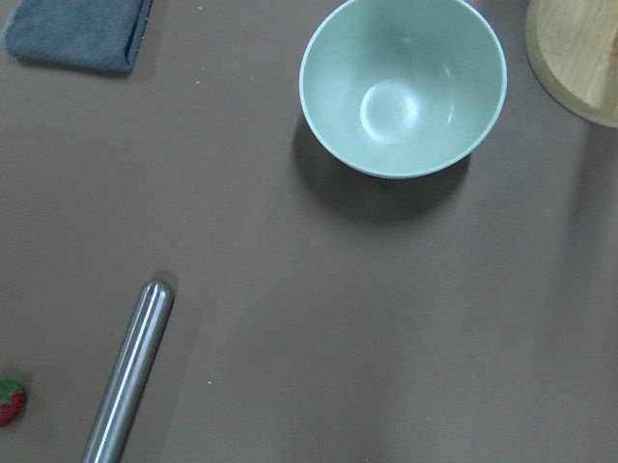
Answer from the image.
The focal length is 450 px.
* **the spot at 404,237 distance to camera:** 0.333 meters
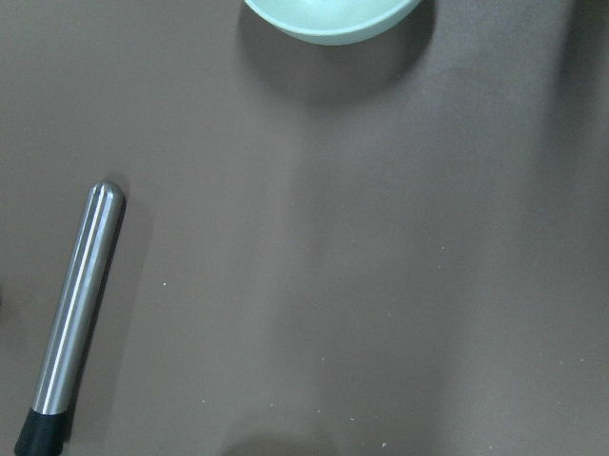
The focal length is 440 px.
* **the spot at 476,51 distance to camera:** 0.276 meters
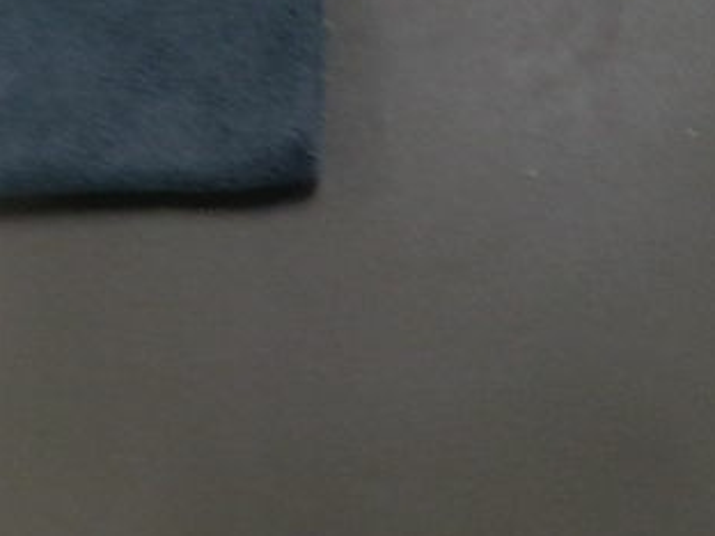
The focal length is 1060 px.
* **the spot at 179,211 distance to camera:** 0.315 meters
